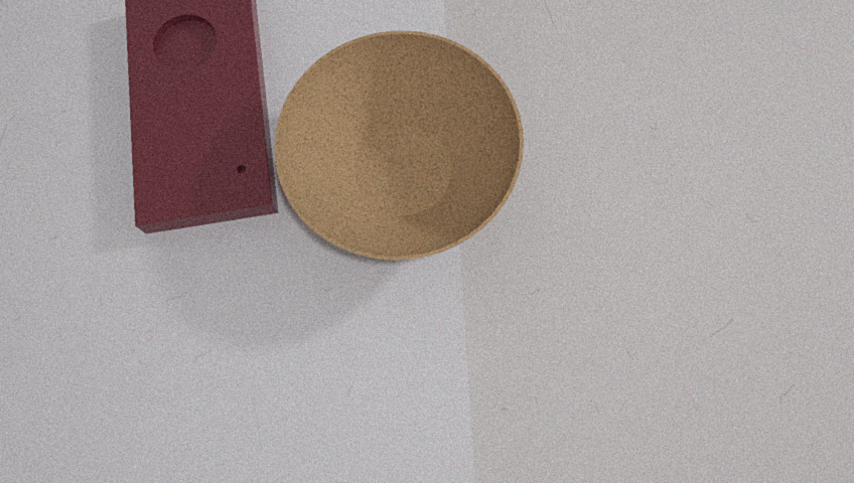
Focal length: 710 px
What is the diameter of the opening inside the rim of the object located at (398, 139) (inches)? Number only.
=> 4
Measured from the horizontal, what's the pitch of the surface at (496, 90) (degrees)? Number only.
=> 67
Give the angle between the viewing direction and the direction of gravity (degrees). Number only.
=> 16
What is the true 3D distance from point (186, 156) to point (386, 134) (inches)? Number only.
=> 4
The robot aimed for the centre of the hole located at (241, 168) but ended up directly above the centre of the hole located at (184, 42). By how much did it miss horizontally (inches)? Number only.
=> 3
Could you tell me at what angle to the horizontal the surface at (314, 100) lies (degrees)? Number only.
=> 54
